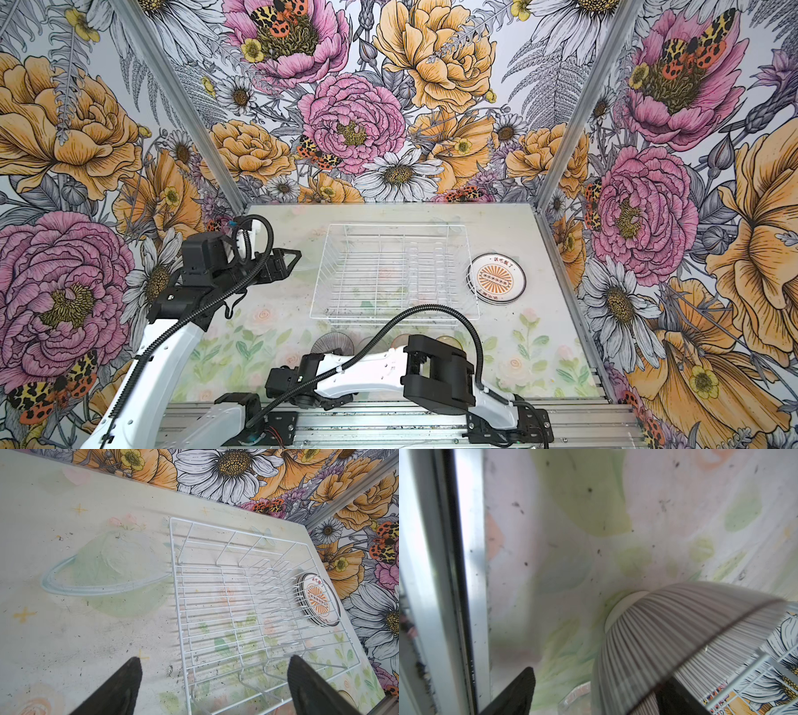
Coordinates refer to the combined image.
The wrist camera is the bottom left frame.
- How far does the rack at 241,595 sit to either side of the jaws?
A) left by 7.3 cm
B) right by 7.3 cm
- B
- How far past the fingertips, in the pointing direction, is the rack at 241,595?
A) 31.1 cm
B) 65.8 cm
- A
